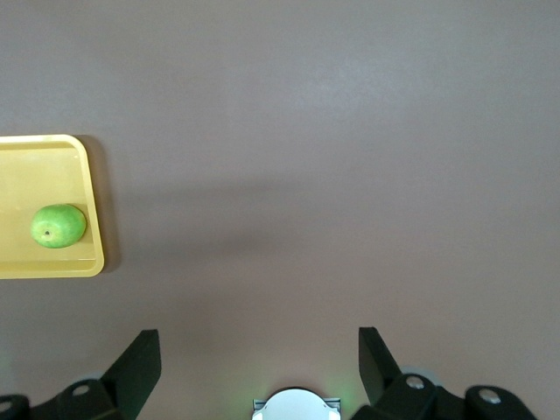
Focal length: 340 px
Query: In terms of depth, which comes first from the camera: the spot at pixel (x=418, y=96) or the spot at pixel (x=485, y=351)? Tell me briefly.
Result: The spot at pixel (x=418, y=96).
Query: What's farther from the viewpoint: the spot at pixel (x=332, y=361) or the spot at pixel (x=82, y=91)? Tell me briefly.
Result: That would be the spot at pixel (x=332, y=361).
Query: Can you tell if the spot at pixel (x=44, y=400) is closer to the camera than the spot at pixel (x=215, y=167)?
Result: No
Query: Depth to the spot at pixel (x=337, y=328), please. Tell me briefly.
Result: Somewhere near 672 millimetres.
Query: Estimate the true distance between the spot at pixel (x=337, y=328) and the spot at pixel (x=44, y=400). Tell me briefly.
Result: Just about 671 millimetres.
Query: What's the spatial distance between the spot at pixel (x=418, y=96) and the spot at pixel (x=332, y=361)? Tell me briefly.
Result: Somewhere around 531 millimetres.
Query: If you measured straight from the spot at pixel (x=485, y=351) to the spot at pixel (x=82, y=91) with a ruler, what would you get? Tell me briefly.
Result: I get 901 millimetres.
